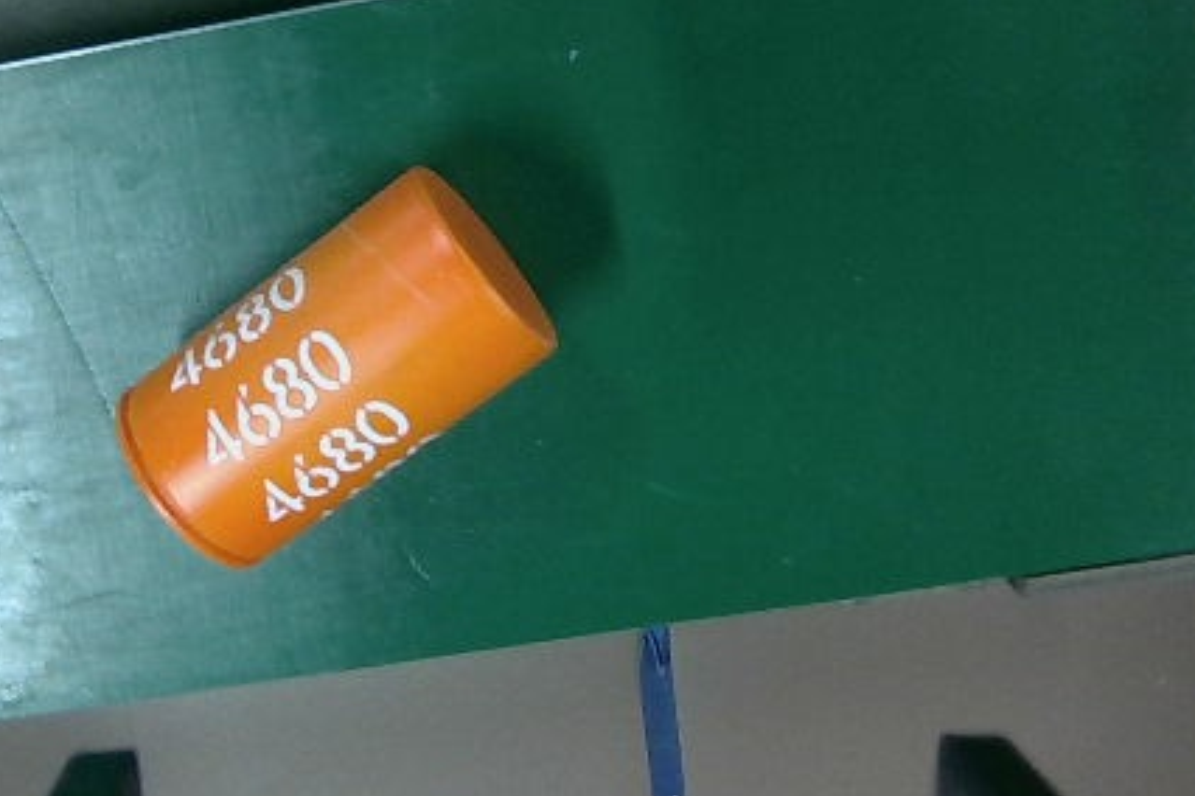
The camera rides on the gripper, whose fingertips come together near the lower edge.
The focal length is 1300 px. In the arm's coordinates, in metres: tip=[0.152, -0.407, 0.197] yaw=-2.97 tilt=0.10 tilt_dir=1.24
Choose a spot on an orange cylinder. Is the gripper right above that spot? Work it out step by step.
Orange cylinder: pixel (402, 318)
Spot straight below the gripper: (517, 445)
Offset right in the picture ≈ -0.022 m
Offset up in the picture ≈ 0.038 m
Picture right, in the arm's axes = (cos(yaw), sin(yaw)) = (cos(-2.97), sin(-2.97)) = (-0.985, -0.171)
Picture up, in the arm's axes = (-sin(yaw), cos(yaw)) = (0.171, -0.985)
Move = offset right · picture right + offset up · picture up = -0.022 · (-0.985, -0.171) + 0.038 · (0.171, -0.985) = (0.028, -0.034) m
Goal = tip + move = (0.152, -0.407) + (0.028, -0.034) = (0.180, -0.441) m
Distance to move = √(0.028² + (-0.034)²) = 0.044 m
Lined up (within 0.02 m)? 0.044 ≥ 0.02, so no
